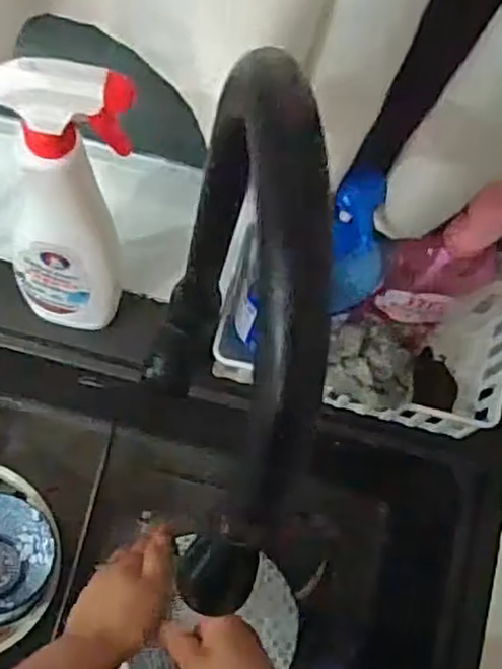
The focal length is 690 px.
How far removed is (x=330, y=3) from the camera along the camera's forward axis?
0.37 metres

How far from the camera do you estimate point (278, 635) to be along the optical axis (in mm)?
725

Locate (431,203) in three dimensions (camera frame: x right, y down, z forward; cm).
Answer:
(11.0, -7.4, 47.7)

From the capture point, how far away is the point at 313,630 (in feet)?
2.61

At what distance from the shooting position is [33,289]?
0.61 metres

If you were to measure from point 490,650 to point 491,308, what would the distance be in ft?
1.24

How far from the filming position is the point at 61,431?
31.82 inches

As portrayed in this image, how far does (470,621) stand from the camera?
2.089 feet

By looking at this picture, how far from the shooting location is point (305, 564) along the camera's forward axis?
0.82m

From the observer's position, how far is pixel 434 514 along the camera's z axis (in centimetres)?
71.6

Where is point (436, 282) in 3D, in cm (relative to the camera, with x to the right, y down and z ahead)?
(14.4, -3.3, 59.3)

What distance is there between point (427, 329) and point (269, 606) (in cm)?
34.2

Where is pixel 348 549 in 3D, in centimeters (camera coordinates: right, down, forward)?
(11.5, 25.8, 79.3)

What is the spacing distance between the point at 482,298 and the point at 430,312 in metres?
0.12

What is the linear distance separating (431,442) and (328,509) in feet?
0.52

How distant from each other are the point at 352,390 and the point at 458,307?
171mm

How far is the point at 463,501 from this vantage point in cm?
69.4
